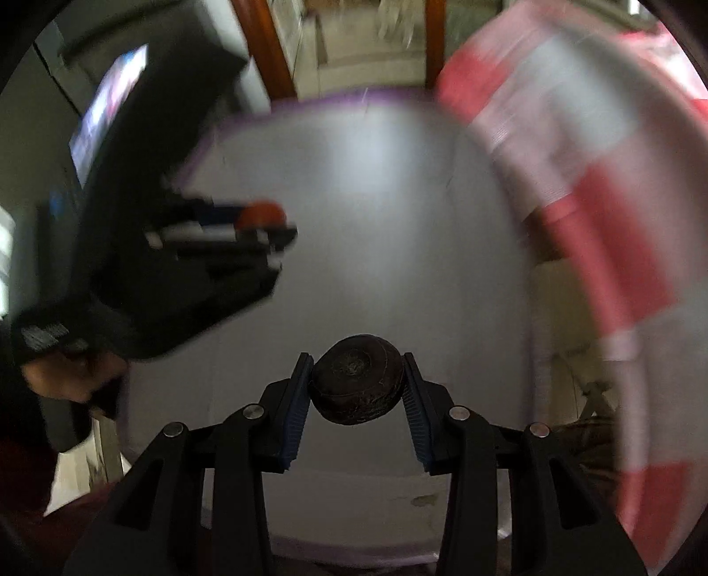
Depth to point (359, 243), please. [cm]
I'd say 25.9 centimetres.

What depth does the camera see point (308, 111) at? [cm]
It's roughly 20.2 centimetres from the lens.

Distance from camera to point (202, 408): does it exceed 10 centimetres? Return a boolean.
true

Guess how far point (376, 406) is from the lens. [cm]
Depth: 9.8 centimetres.

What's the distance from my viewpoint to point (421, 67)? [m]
Around 1.177 metres.

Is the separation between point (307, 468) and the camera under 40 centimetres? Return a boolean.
true

